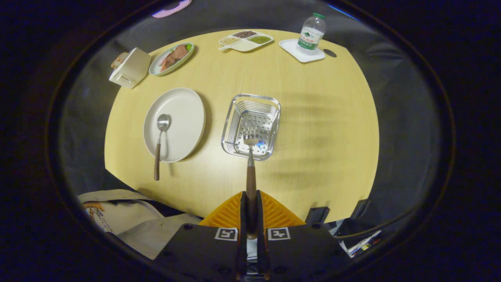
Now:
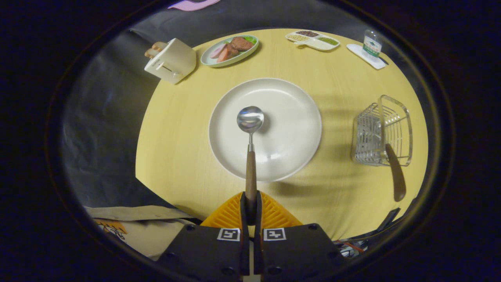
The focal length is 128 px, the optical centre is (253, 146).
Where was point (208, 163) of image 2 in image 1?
[145, 153]
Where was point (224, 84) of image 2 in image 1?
[159, 91]
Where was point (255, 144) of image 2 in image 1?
[168, 139]
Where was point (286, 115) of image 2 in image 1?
[187, 116]
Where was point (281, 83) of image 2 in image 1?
[187, 92]
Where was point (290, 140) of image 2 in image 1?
[187, 135]
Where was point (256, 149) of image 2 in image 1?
[169, 142]
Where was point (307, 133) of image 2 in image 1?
[198, 130]
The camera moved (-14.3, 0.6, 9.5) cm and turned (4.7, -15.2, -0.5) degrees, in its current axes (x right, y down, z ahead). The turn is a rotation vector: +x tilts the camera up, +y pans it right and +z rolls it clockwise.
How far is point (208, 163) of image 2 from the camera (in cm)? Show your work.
In image 1: (145, 153)
Lens distortion: too large to triangulate
Estimated depth ≈ 27.2 cm
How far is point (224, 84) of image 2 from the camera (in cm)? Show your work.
In image 1: (159, 91)
Lens distortion: too large to triangulate
Estimated depth ≈ 29.7 cm
